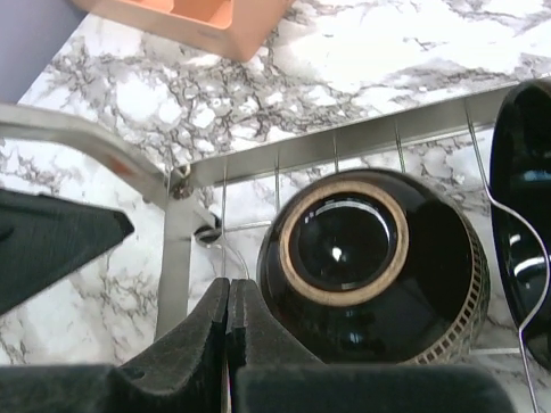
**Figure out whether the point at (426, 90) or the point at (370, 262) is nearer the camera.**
the point at (370, 262)

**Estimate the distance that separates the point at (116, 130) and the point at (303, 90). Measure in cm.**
19.7 centimetres

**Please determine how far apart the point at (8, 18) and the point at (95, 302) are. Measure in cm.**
40.1 centimetres

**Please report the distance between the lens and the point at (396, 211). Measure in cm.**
18.4 centimetres

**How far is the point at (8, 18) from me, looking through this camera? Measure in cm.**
54.2 centimetres

